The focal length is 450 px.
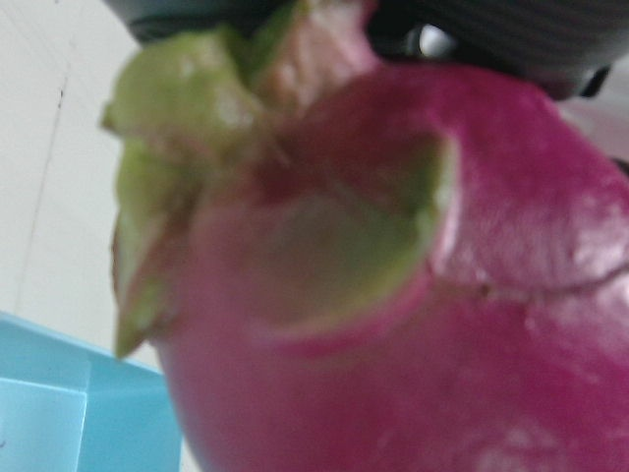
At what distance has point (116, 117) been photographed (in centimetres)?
7.2

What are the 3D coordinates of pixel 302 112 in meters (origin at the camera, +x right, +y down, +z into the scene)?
(-0.002, -0.019, 0.071)

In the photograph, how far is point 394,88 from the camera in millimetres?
70

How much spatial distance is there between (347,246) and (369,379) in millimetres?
19

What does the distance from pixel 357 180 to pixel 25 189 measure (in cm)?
39.4

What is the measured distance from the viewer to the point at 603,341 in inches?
2.51

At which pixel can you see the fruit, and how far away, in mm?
(442,324), 64 mm

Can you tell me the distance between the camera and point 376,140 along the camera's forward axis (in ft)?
0.219

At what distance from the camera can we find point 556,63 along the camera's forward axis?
0.218ft

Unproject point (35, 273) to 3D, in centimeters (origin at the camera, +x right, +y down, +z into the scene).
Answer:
(-23.7, 3.3, 38.3)

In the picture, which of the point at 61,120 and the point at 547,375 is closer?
the point at 547,375

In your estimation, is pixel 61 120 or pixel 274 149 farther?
pixel 61 120

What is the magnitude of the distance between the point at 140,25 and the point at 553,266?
74 millimetres

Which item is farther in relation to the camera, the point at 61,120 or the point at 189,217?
the point at 61,120

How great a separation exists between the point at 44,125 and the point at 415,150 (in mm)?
433

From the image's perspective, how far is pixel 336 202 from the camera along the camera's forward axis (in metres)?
0.067

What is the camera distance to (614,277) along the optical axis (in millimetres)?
65

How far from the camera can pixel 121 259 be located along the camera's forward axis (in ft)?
0.256
